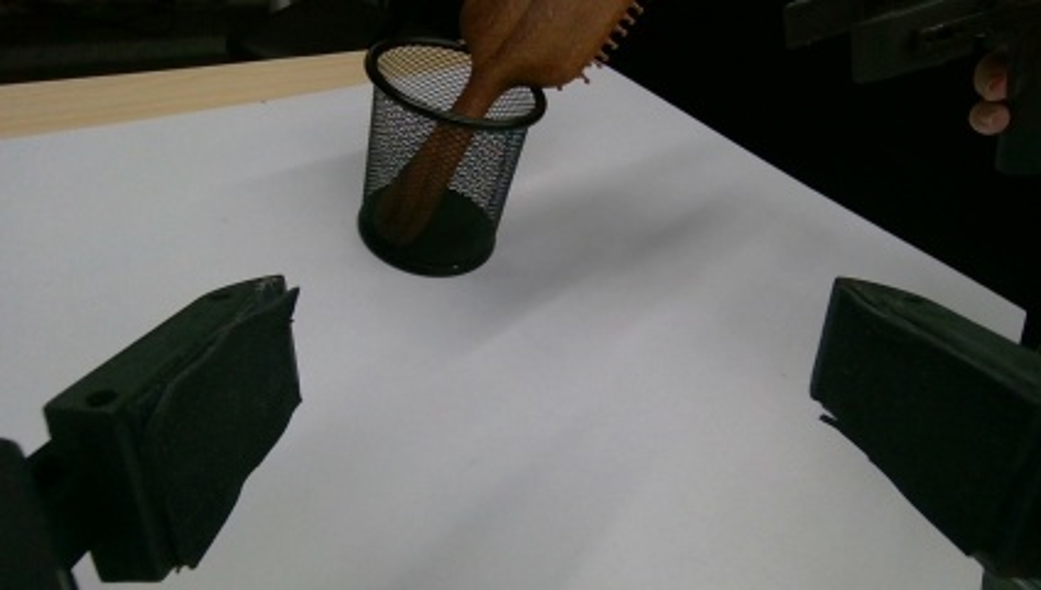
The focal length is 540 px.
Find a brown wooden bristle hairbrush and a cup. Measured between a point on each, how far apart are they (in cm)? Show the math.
Brown wooden bristle hairbrush: at (536, 40), depth ≈ 26.7 cm
Cup: at (443, 158), depth ≈ 25.3 cm
Difference in the image plane ≈ 7.7 cm
Depth difference = 26.7 - 25.3 = 1.4 cm
Total distance = √(difference in the image plane² + depth difference²) = √(7.7² + 1.4²) = 7.8 cm
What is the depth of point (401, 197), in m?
0.274
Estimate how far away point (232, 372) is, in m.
0.070
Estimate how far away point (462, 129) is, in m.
0.242
